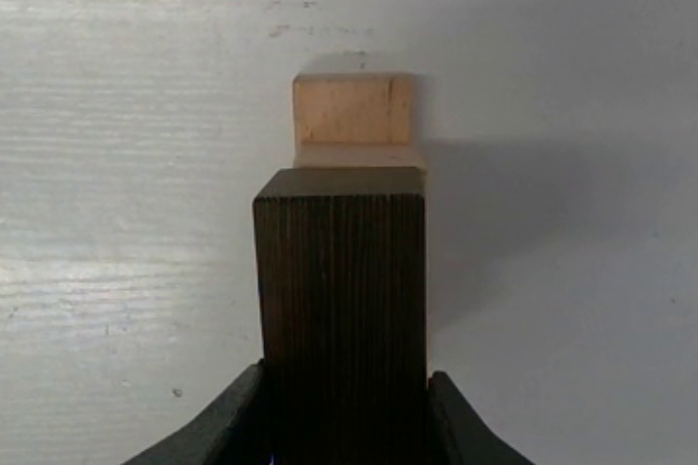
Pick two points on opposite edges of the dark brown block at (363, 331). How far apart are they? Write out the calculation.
True size ~ 2.8 cm
Edge pixels: (264, 333), (425, 330)
Apparent size = sqrt((425 - 264)**2 + (333 - 330)**2) = 161 px
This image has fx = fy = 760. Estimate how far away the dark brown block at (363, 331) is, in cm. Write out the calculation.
Depth = focal length * true size / apparent size = 760 * 2.8 / 161 = 13.2 cm
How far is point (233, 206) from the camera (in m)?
0.212
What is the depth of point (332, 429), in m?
0.138
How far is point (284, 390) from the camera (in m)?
0.137
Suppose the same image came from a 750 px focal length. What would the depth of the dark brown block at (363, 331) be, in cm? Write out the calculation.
Depth = focal length * true size / apparent size = 750 * 2.8 / 161 = 13.0 cm
